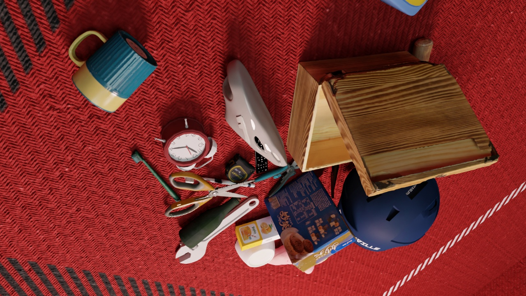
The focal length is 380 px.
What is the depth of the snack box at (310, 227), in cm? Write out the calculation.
Edges: (285, 185), (327, 257)
Actual size across the line of sight ≈ 20.9 cm
Size in the image = √((327 - 285)² + (257 - 185)²) = 83 px
Distance from the camera = focal length · actual size / size in the image = 380 · 20.9 / 83 = 95.7 cm
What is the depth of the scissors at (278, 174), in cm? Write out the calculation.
Edges: (267, 196), (299, 167)
Actual size across the line of sight ≈ 10.7 cm
Size in the image = √((299 - 267)² + (196 - 167)²) = 43 px
Distance from the camera = focal length · actual size / size in the image = 380 · 10.7 / 43 = 94.6 cm
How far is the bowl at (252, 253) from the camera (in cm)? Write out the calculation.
Edges: (235, 249), (275, 249)
Actual size across the line of sight ≈ 11.4 cm
Size in the image = 275 - 235 = 40 px
Distance from the camera = focal length · actual size / size in the image = 380 · 11.4 / 40 = 108.3 cm
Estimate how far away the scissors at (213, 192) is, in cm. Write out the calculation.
Edges: (169, 181), (254, 181)
Actual size across the line of sight ≈ 19.1 cm
Size in the image = 254 - 169 = 85 px
Distance from the camera = focal length · actual size / size in the image = 380 · 19.1 / 85 = 85.4 cm
